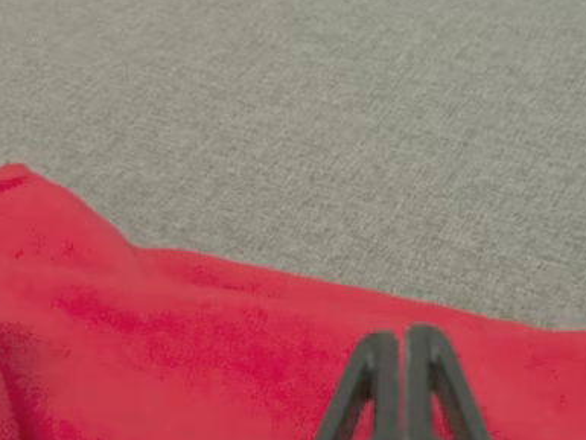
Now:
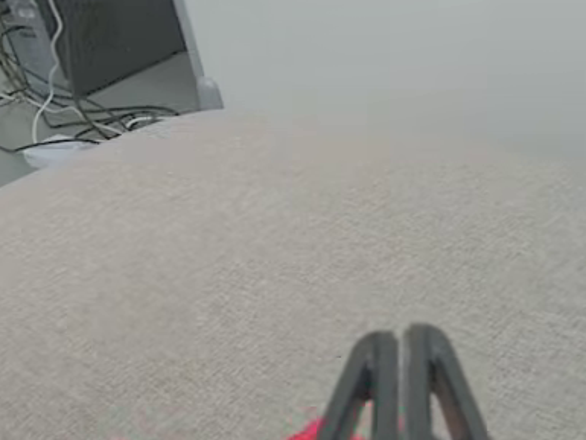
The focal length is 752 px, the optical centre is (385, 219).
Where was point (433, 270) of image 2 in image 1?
[182, 19]
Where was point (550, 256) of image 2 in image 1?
out of view
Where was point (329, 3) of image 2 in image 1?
out of view
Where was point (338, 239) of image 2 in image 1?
[76, 2]
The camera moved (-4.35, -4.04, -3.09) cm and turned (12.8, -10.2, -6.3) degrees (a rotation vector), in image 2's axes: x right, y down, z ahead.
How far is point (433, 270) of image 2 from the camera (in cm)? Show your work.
Same point in image 1: (182, 19)
Lens distortion: small
Without the rotation = (182, 19) rotated by (-12.8, 10.2, 6.3) degrees = (338, 182)
Disparity in x = 338 − 433 = -95 px
Pixels from centre = 338 − 385 = -47 px
Depth = (focal length × move right − pixels from centre × move ahead) / disparity = (752 × (-4.35) − (-47) × (-3.09)) / (-95) = (-3271.2 − 145.23) / (-95) = -3416.43 / (-95) = 36.0 cm
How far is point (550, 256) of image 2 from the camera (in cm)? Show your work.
Same point in image 1: out of view, so can't triangulate
Depth by eye ≈ 35.7 cm
